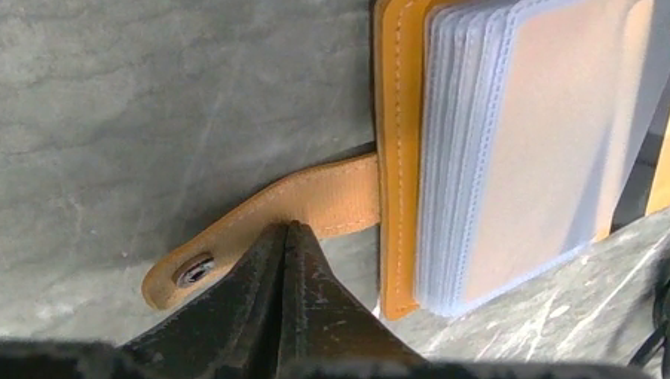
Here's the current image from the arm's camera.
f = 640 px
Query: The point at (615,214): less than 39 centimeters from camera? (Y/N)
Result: Y
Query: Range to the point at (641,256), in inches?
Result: 9.8 inches
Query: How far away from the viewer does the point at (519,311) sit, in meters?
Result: 0.236 meters
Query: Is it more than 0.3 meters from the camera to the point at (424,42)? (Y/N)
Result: N
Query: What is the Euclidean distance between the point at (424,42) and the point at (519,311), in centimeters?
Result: 14.0 centimeters
